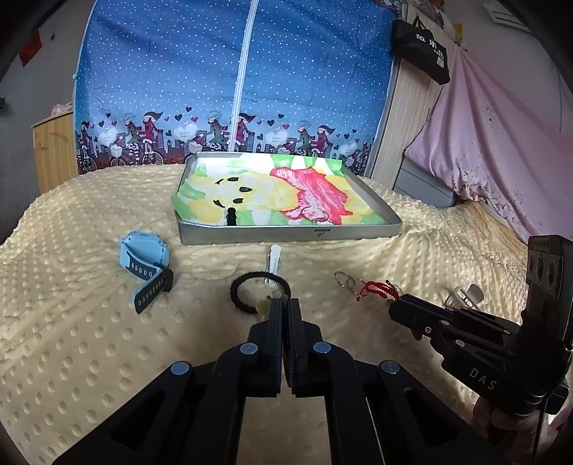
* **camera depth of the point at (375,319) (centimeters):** 20.8
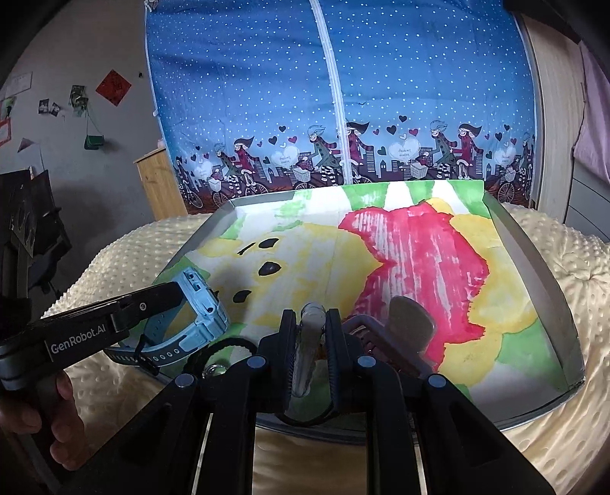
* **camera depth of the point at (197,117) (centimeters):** 74.0
